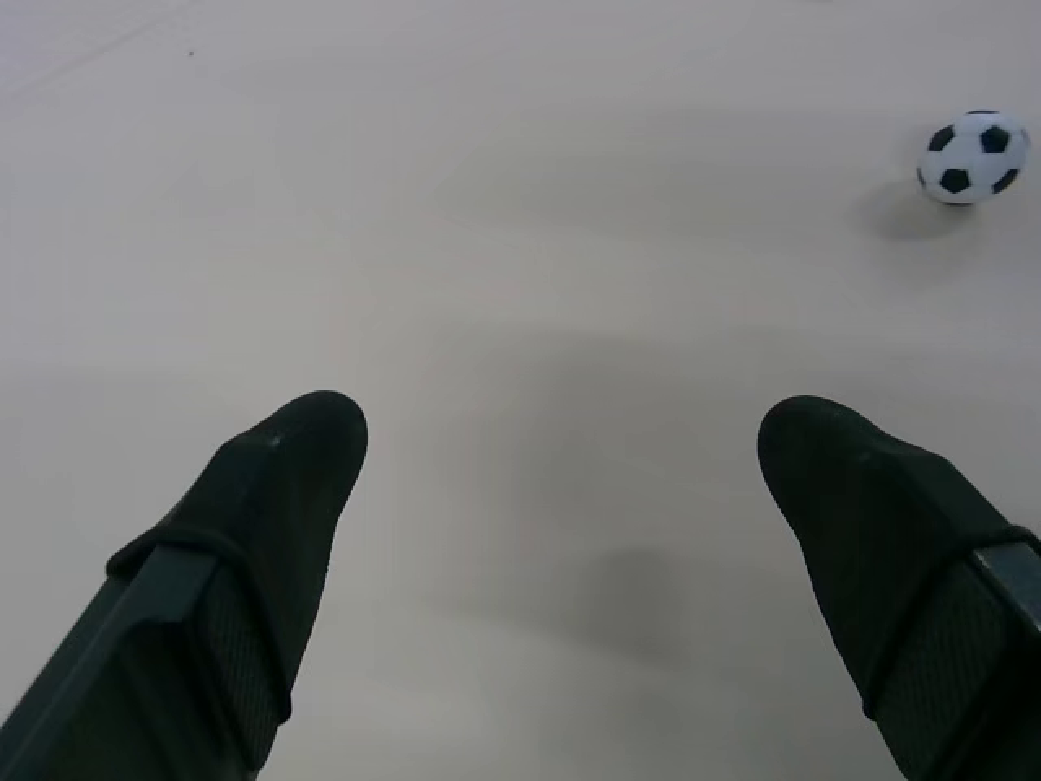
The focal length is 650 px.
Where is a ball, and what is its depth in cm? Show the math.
Position in the image: (973, 157)
Opposite edges: (950, 123), (996, 195)
Size in pixels = √((996 - 950)² + (195 - 123)²) = 85 px
True size ≈ 2.1 cm
Depth = focal length · true size / size in pixels = 650 · 2.1 / 85 = 16.1 cm
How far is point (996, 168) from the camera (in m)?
0.155
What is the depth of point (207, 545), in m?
0.062
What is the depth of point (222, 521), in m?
0.064
